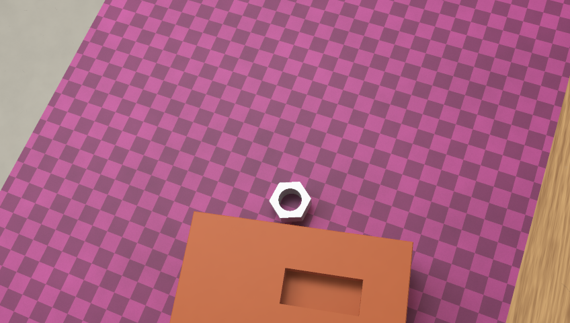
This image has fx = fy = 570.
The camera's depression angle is 70 deg.
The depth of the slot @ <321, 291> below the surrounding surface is 1 cm.
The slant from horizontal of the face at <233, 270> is 0 deg.
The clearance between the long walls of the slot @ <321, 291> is 2 cm.
